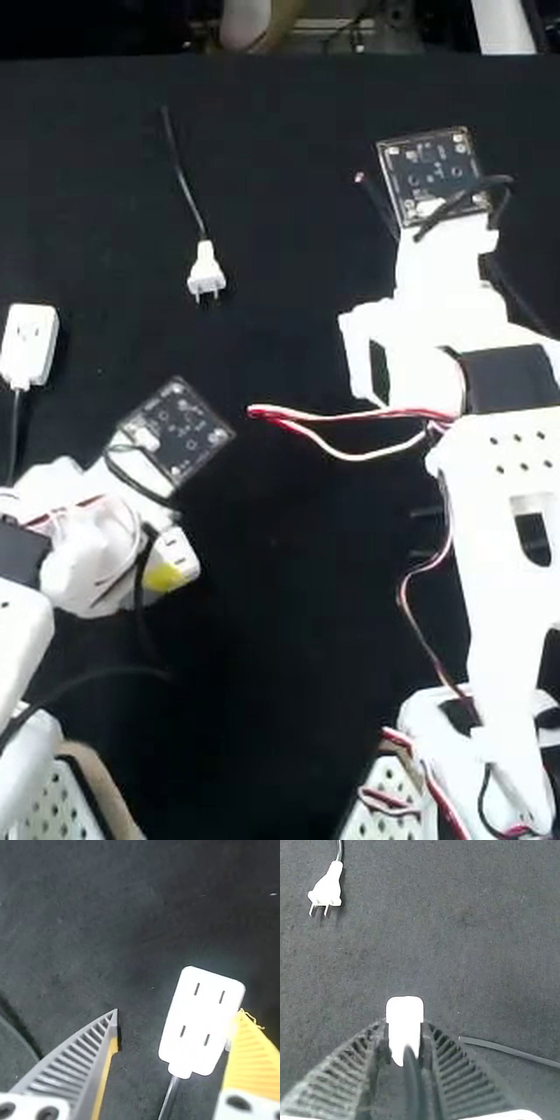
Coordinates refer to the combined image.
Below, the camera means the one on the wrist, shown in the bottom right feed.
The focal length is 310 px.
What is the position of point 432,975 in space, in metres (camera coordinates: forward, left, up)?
(0.232, -0.009, 0.003)

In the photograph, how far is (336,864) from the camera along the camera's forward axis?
0.241 m

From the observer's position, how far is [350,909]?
0.786ft

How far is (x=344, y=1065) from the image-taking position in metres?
0.096

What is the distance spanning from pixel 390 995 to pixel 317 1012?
0.054 meters

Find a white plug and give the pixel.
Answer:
(405, 1012)

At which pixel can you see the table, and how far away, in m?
[515,916], 0.238 m

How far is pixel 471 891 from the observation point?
0.241 meters

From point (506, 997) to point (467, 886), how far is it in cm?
9.0

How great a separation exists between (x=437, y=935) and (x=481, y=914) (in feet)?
0.123

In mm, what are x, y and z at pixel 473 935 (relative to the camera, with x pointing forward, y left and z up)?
(236, -40, 34)

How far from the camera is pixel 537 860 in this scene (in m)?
0.244

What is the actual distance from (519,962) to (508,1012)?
1.50 inches

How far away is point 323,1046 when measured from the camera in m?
0.226

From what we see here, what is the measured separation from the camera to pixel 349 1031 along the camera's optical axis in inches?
8.93

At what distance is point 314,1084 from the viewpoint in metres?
0.088
